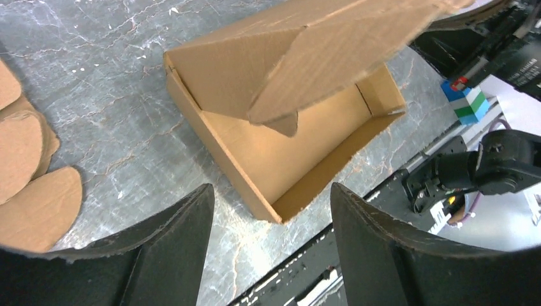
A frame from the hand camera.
> Measured horizontally, which side edge of the photo is a shorter distance from the cardboard seen at 40,211: right or left?
left
> Should a centred tool travel towards or away from the right side of the frame to grab the cardboard seen at 40,211?
away from
